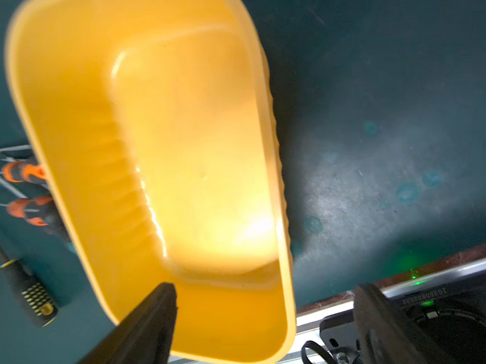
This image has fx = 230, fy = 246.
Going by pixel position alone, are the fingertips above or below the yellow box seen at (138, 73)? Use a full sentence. The fingertips appear below the yellow box seen at (138, 73) in the photo.
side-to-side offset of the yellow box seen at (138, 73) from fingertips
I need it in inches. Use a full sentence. Lining my fingers up with the yellow box seen at (138, 73) takes a sideways move of 4.2 in left.
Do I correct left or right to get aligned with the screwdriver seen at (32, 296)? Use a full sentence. With the gripper as reference, the screwdriver seen at (32, 296) sits to the left.
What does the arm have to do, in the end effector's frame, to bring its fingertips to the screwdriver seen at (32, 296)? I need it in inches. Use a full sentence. In gripper coordinates, the offset from the fingertips to the screwdriver seen at (32, 296) is 12.5 in left, 8.0 in down and 5.8 in forward.
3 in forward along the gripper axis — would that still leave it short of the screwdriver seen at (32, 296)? yes
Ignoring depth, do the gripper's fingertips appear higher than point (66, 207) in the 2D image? No.
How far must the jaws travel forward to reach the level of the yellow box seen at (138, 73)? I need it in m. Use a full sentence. The gripper's remaining advance to be level with the yellow box seen at (138, 73) is 0.147 m.
